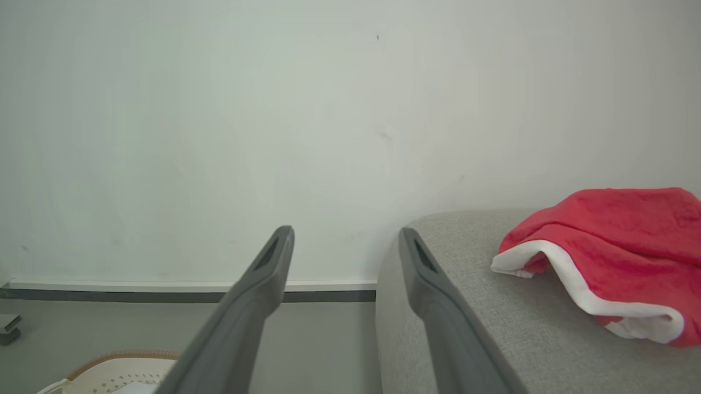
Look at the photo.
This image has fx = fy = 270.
> Locate a pale painted wall and estimate the distance from the camera (millimetres). Answer in JSON.
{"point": [219, 136], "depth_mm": 507}
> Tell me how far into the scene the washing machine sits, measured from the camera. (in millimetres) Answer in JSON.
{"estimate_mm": null}
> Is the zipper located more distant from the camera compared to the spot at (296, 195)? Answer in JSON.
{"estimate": null}
> Checking: how far is the red white-trimmed garment from my camera right now? (in millimetres) Answer in JSON.
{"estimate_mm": 215}
> distance camera the spot at (476, 231)
(in millimetres) Answer in JSON.
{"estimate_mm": 363}
